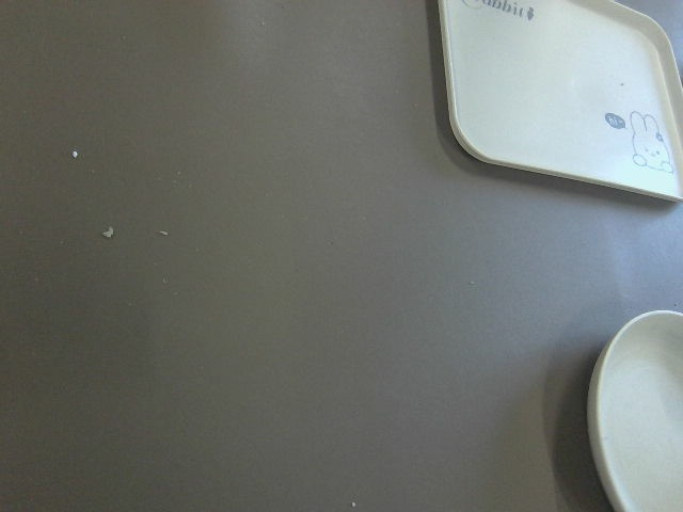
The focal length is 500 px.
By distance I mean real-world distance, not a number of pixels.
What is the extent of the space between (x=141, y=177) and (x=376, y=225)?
151mm

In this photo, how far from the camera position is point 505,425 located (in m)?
0.338

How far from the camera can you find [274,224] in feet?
1.019

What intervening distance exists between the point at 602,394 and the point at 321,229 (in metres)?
0.247

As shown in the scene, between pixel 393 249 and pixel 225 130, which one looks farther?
pixel 393 249

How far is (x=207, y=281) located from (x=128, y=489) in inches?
4.41

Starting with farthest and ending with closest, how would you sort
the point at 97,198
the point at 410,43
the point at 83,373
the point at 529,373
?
1. the point at 410,43
2. the point at 529,373
3. the point at 97,198
4. the point at 83,373

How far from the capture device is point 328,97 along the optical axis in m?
0.353

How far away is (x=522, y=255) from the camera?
1.270ft

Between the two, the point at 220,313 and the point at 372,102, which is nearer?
the point at 220,313

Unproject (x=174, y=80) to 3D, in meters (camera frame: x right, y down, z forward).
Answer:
(-0.105, -0.112, 0.310)

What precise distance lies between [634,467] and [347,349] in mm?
247

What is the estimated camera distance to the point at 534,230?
399 mm

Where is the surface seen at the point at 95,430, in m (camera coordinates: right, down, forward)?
(-0.121, 0.084, 0.243)

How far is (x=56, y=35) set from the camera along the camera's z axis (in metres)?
0.288

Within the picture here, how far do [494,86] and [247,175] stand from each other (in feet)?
0.797

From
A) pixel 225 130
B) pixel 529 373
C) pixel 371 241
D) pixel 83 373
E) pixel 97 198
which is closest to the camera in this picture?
pixel 83 373

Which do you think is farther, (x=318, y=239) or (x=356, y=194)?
(x=356, y=194)

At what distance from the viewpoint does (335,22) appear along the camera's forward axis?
1.233 ft

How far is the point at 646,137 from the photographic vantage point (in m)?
0.498

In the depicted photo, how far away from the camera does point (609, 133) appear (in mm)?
475

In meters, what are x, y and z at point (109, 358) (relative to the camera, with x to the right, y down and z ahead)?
(-0.119, 0.051, 0.254)

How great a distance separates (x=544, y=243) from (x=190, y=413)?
0.295m
